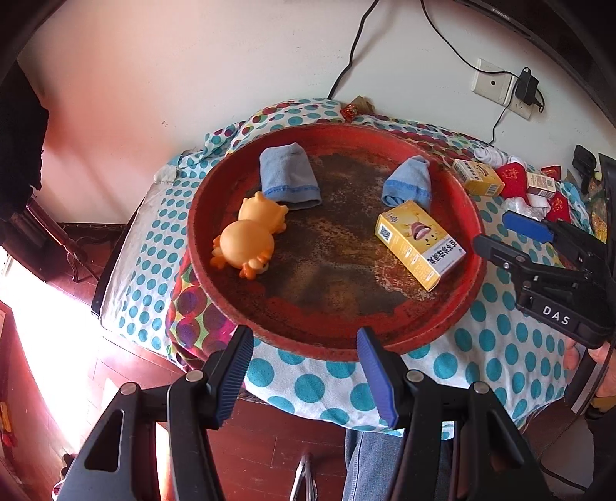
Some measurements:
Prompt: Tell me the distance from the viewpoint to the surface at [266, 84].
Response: 38.7 cm

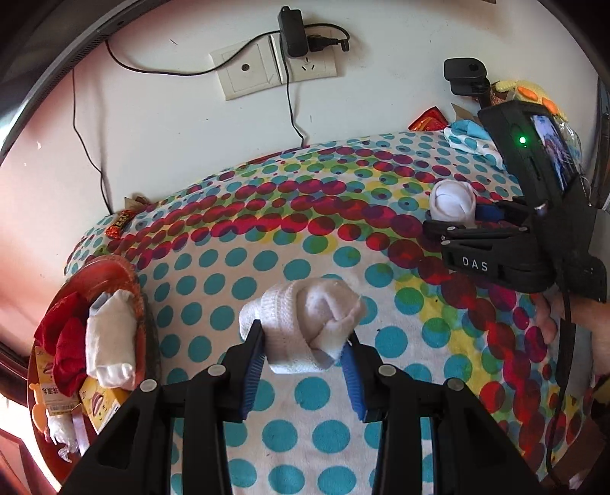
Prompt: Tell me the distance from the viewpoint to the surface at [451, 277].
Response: 17.2 cm

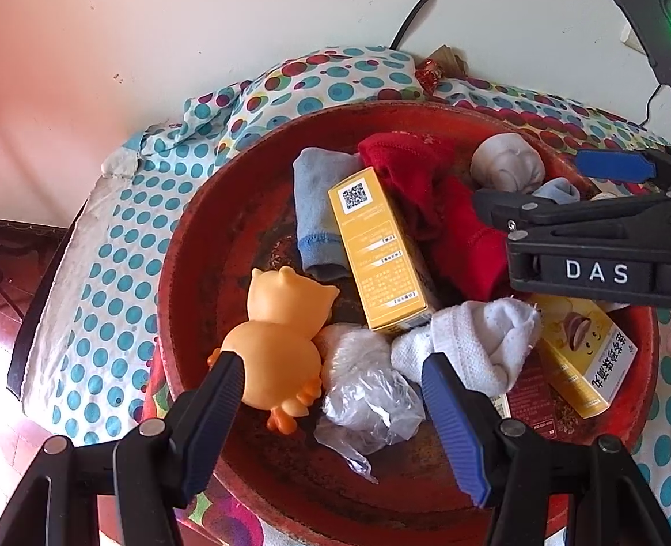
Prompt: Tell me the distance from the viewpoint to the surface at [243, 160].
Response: 24.3 cm

